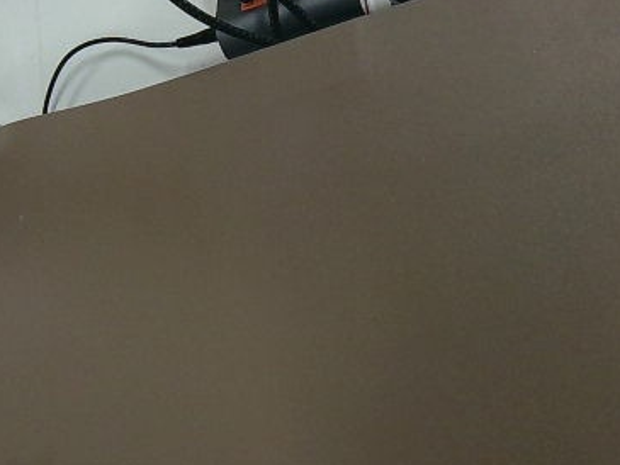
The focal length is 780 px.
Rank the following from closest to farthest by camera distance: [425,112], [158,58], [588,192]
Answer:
[588,192] → [425,112] → [158,58]

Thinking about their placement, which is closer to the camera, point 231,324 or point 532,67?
point 532,67

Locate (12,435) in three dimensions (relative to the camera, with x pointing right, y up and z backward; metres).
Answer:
(-0.149, -0.102, -0.399)

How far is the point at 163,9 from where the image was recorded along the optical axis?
0.546m

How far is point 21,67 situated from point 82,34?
5.6cm

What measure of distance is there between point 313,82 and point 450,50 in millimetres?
68

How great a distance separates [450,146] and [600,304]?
9.2 cm

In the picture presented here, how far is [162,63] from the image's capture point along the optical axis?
0.538m

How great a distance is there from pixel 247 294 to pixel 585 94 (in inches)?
6.96

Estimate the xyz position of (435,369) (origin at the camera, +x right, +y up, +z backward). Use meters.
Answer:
(0.053, -0.058, -0.340)

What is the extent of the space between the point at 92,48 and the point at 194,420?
31.0cm

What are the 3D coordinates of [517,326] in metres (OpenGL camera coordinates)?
(0.086, -0.039, -0.332)

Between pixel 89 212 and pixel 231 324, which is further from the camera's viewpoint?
pixel 89 212

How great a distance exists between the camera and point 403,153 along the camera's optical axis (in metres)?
0.361

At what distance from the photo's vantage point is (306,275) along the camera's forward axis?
0.365 meters

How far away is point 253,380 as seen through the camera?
364 millimetres

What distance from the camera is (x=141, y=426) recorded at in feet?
1.238

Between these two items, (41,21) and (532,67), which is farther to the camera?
(41,21)

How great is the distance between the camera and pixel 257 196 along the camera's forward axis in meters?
0.380

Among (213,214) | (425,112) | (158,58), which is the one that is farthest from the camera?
(158,58)

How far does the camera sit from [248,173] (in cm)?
38.4

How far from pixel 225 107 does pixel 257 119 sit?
2.0 cm

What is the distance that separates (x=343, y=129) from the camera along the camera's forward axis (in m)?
0.372
